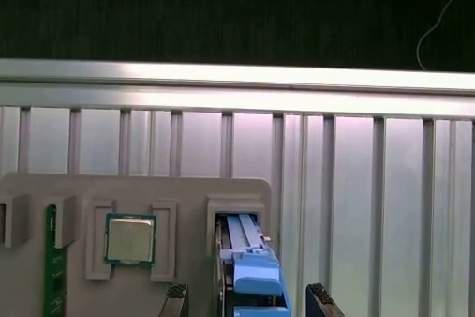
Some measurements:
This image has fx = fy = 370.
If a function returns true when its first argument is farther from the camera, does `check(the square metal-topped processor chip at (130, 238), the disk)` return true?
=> Yes.
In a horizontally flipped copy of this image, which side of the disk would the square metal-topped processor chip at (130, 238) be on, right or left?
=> Right.
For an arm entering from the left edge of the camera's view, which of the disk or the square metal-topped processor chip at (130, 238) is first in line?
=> The square metal-topped processor chip.
